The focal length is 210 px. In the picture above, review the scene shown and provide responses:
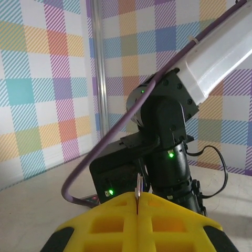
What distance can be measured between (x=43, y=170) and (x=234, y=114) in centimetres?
74.1

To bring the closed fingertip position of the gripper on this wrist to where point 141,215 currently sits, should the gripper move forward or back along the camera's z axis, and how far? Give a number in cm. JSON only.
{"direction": "back", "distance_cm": 2.2}

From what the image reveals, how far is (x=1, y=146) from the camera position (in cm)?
67.9

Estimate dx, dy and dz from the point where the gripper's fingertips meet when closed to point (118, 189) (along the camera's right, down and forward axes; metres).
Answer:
(-0.013, 0.036, 0.140)

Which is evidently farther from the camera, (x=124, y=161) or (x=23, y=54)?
(x=23, y=54)

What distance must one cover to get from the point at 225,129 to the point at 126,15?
62.0 cm

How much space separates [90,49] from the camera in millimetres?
966

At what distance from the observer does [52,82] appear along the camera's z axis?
81.7 cm

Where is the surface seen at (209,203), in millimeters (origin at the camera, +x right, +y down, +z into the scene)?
(212, 198, 513)

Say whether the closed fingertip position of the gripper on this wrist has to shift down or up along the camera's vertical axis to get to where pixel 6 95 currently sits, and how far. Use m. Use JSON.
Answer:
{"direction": "up", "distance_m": 0.133}

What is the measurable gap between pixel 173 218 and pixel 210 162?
79.3 cm

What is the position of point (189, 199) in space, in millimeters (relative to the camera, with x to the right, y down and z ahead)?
(78, 90, 248)

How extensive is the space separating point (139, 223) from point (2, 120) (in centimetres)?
73.2

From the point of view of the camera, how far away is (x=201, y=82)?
0.767 ft

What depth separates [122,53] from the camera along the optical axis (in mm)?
933

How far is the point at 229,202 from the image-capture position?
510 mm

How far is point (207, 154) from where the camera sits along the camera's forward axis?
794 mm

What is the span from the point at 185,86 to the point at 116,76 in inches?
30.74

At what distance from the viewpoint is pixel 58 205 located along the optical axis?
556 mm

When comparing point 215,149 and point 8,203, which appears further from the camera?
point 215,149

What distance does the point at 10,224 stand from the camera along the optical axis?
48.8 cm

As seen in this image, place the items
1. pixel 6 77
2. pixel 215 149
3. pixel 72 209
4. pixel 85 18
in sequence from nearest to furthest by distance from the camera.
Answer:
pixel 72 209 → pixel 6 77 → pixel 215 149 → pixel 85 18

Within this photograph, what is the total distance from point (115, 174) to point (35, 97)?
64.0 cm

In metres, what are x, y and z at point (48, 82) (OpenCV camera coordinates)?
(-0.297, -0.166, 0.804)

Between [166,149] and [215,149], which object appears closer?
[166,149]

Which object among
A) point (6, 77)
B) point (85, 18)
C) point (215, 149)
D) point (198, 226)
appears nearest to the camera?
point (198, 226)

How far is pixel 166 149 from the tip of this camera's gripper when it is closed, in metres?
0.15
